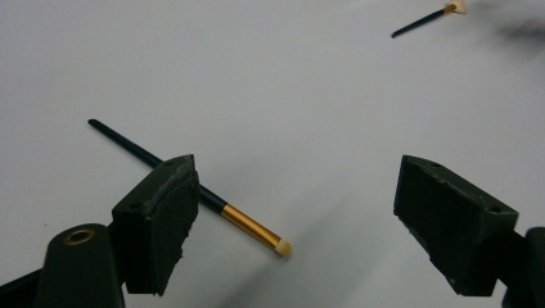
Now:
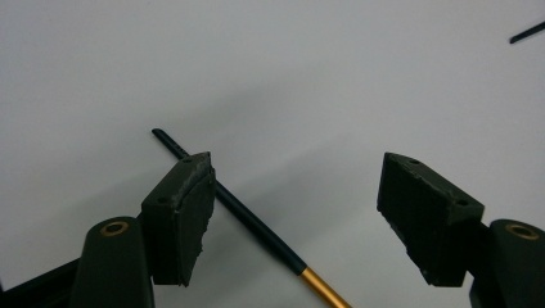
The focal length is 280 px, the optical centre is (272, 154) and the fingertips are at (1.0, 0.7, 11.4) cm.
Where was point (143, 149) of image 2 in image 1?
[80, 137]
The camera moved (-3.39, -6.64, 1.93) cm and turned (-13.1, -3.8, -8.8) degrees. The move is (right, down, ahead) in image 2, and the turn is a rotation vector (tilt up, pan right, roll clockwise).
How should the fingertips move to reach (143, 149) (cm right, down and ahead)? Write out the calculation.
Match in image 1: (80, 137)
Lens distortion: small
Corrected for the turn = (80, 137) rotated by (13.1, 3.8, 8.8) degrees = (107, 44)
Disparity in y = 44 - 149 = -105 px
Pixels from centre = 44 - 154 = -110 px
Depth = (focal length · move down - pixels from centre · move ahead) / disparity = (280 · (-6.64) - (-110) · 1.93) / (-105) = (-1859.2 - (-212.3)) / (-105) = -1646.9 / (-105) = 15.7 cm
Right of the camera = (x - centre x) · depth / focal length = (143 - 272) · 15.7 / 280 = -7.2 cm
Down from the camera = (y - centre y) · depth / focal length = (149 - 154) · 15.7 / 280 = -0.3 cm
From the fingertips = (right, down, depth) - fingertips = (-7.2, -0.3, 15.7) - (1.0, 0.7, 11.4) = (-8.2, -1.0, 4.3) cm
Between the fingers? no
